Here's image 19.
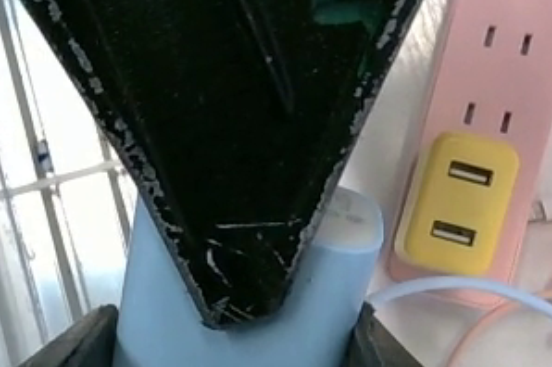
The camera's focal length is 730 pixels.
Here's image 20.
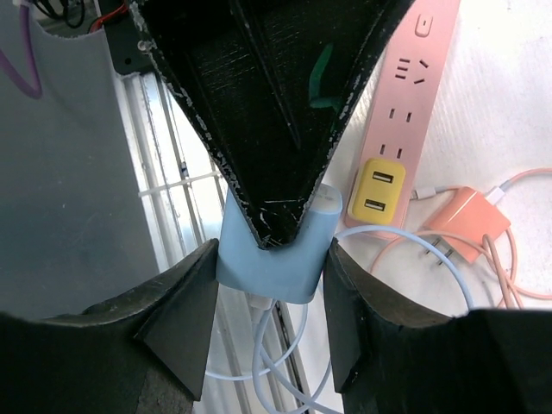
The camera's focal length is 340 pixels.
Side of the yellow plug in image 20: right.
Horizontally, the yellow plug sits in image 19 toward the right.
